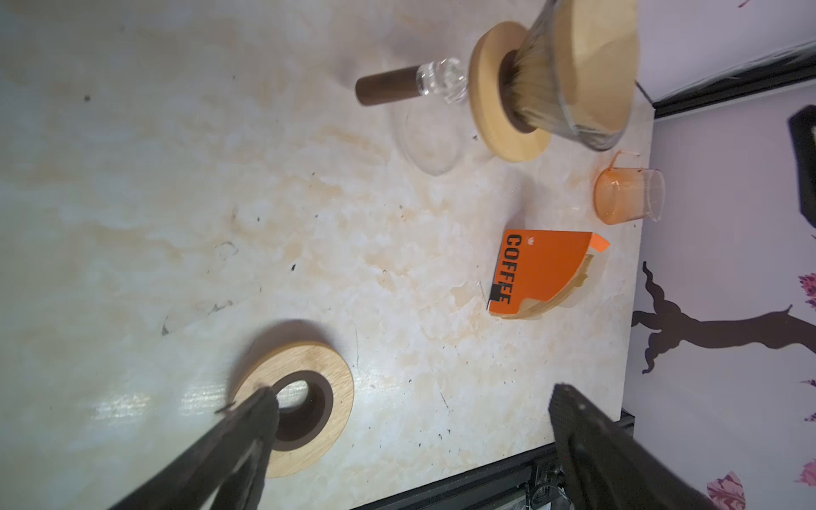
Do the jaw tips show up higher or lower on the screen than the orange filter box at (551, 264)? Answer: Lower.
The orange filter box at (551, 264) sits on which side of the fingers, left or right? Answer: Right.
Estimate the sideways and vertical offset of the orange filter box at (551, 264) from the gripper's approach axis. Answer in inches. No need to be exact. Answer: 7 inches right / 3 inches down.
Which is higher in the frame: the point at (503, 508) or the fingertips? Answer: The fingertips.
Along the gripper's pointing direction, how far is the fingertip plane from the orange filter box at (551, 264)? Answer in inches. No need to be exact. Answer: Roughly 9 inches.
